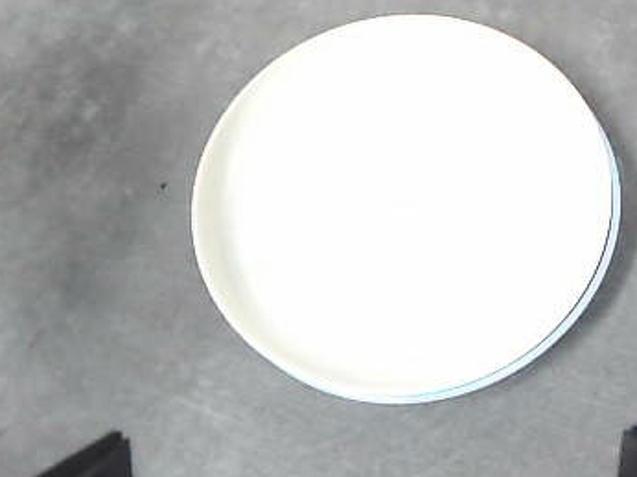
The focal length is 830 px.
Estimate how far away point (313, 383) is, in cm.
38.5
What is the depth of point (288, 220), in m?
0.434
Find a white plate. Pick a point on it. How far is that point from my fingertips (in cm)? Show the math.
Where the fingertips would meet: at (382, 456), depth ≈ 12.3 cm
White plate: at (407, 185), depth ≈ 43.2 cm
Ahead = object depth - fingertip depth = 43.2 - 12.3 = 30.9 cm
Right of the fingertips ≈ 1.6 cm
Down from the fingertips ≈ -6.7 cm
Total distance = √(ahead² + right² + down²) = √(30.9² + 1.6² + (-6.7)²) = 31.7 cm
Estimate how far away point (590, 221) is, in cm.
39.0
